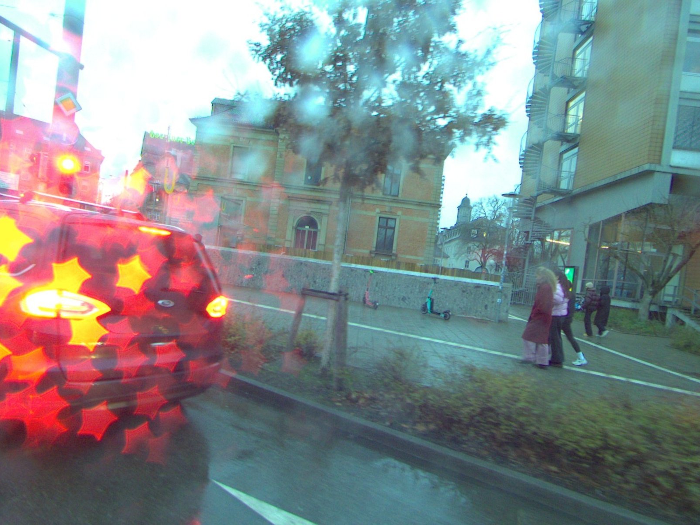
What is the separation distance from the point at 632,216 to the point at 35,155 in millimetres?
22918

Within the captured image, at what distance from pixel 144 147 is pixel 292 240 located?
75.0ft

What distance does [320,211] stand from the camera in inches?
1313

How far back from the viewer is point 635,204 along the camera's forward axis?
903 inches

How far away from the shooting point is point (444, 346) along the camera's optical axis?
352 inches

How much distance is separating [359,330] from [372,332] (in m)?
0.31

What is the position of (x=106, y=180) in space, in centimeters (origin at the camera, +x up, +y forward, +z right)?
(193, 1045, -595)

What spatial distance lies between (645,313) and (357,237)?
1941cm

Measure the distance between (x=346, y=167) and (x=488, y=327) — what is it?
367 inches

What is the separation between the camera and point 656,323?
62.9 ft

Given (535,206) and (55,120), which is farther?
(535,206)

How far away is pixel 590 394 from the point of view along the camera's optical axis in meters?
6.34

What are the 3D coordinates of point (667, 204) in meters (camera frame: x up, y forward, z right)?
(2.51, 19.97, 14.28)

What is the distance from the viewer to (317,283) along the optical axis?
53.3ft

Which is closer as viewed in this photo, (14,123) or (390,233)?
(14,123)

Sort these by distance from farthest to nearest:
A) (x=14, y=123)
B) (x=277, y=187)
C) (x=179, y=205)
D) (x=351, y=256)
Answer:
(x=277, y=187), (x=351, y=256), (x=179, y=205), (x=14, y=123)

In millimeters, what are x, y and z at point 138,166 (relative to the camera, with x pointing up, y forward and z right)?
(2299, 10704, -5283)

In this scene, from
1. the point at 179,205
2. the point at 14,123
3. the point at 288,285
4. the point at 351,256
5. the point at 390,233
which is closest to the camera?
the point at 14,123

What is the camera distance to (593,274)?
88.7 feet

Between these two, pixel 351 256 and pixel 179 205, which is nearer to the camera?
pixel 179 205

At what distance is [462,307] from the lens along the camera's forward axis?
1532 cm

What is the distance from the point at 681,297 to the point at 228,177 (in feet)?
98.2

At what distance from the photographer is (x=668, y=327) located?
1867cm
